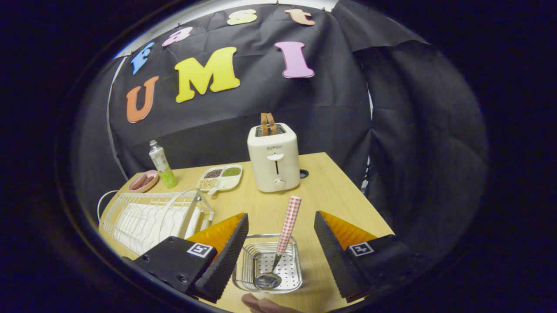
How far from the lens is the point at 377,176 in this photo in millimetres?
672

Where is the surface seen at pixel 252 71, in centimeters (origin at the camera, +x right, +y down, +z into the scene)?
(-13.5, -45.5, 49.1)

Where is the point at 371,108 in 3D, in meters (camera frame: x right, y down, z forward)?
(0.473, -0.318, 0.584)

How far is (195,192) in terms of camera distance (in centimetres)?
25.6

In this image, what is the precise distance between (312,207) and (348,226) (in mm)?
213

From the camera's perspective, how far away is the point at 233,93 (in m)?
0.530

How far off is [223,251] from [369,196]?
37.14 inches

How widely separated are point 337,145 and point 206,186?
61.8 cm

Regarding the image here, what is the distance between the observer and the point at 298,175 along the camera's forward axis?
0.362 metres

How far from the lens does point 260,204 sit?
33.5cm

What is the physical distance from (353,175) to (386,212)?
349mm

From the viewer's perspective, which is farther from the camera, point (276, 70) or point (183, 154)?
point (183, 154)

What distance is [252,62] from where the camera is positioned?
47.0 centimetres

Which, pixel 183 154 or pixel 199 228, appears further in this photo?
pixel 183 154

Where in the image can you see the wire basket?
(243,278)

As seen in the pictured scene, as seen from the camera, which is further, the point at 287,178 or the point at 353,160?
the point at 353,160

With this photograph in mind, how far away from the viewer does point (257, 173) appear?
1.121 ft

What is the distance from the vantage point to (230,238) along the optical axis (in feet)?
0.292
